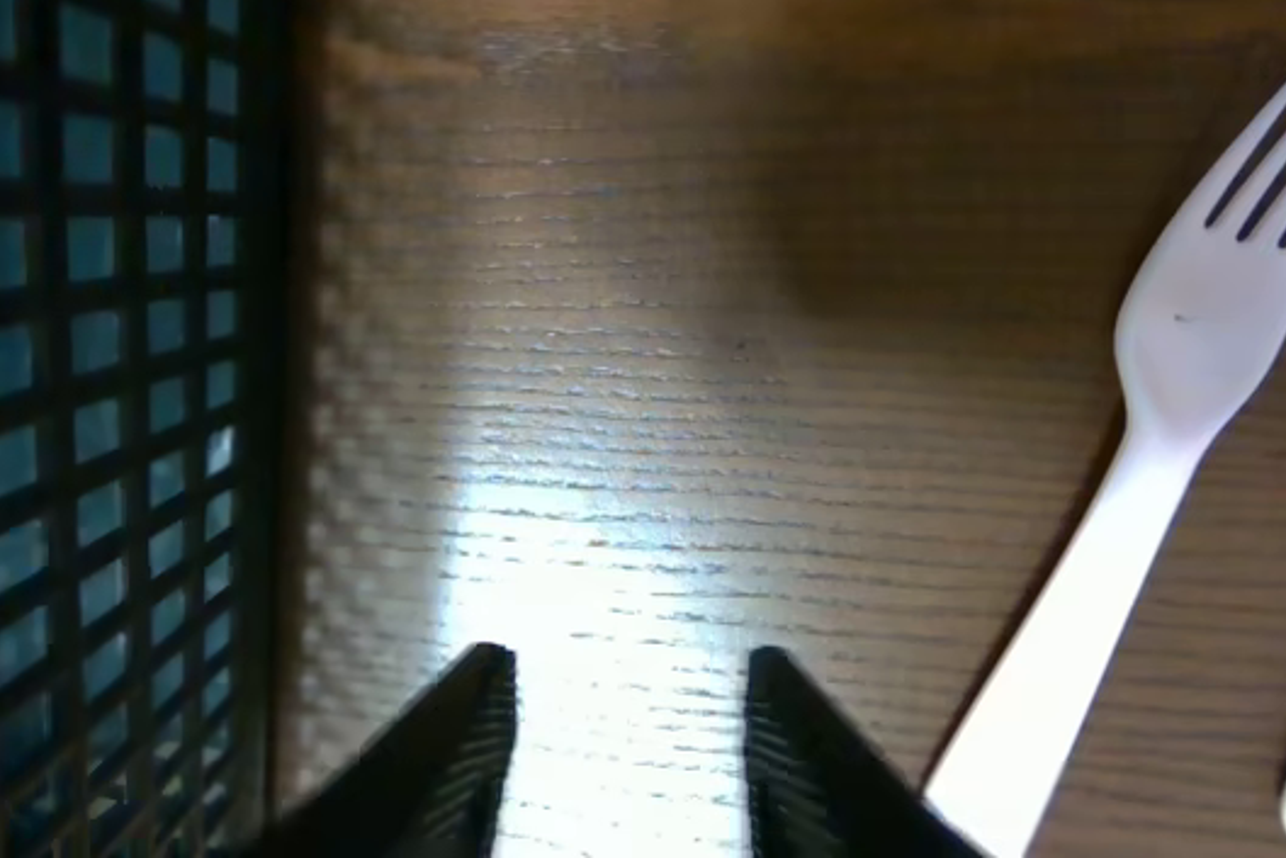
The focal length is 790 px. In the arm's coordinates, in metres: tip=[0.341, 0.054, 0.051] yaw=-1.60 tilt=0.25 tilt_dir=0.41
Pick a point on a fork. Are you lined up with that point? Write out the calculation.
Fork: at (1211, 302)
Going straight down, the gripper lands at: (660, 529)
Gap right in the picture ≈ 0.095 m
Gap up in the picture ≈ 0.046 m
Picture right, in the arm's axes = (cos(yaw), sin(yaw)) = (cos(-1.60), sin(-1.60)) = (-0.029, -1.000)
Picture up, in the arm's axes = (-sin(yaw), cos(yaw)) = (1.000, -0.029)
Move = gap right * picture right + gap up * picture up = 0.095 * (-0.029, -1.000) + 0.046 * (1.000, -0.029) = (0.043, -0.096) m
Target = tip + move = (0.341, 0.054) + (0.043, -0.096) = (0.384, -0.042) m
Length of the move = sqrt(0.043^2 + (-0.096)^2) = 0.105 m
Lined up (within 0.02 m)? 0.105 >= 0.02, so no
